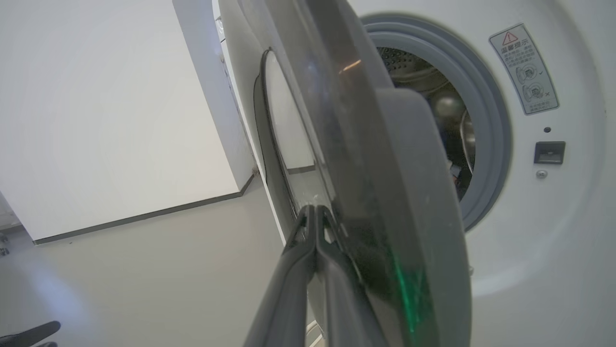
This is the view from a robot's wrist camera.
Q1. The grey gasket at (481, 96) is how far from the camera?
A1. 0.22 meters

Q2. please estimate depth for the white wall at (120, 120)
A2. 1.41 meters

Q3. In this picture, how far from the camera is the point at (51, 304)?
A3. 0.91 meters

Q4. Estimate the real-world distance between the grey gasket at (481, 96) and the white wall at (120, 120).
A4. 1.77 meters

Q5. Estimate depth: the point at (128, 13).
A5. 1.24 meters

Q6. What distance is the point at (74, 177) from the camera at?
A6. 1.50 meters

